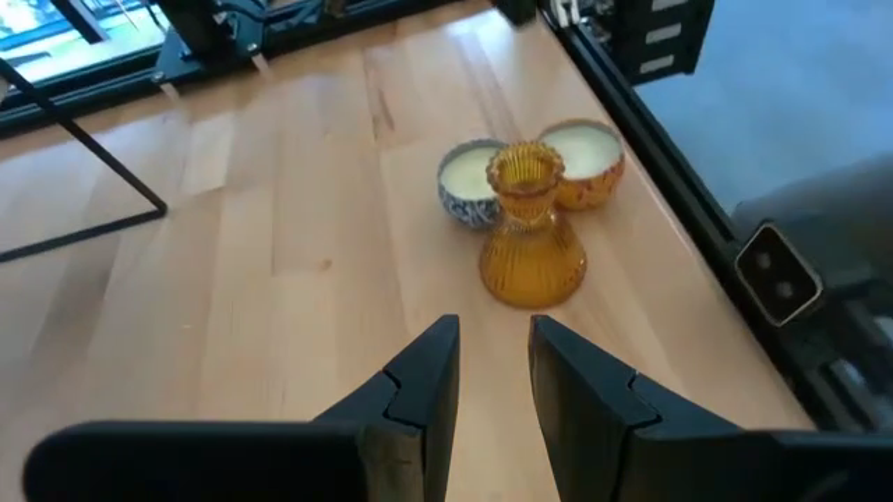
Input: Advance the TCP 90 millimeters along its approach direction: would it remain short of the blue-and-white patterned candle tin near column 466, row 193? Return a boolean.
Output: true
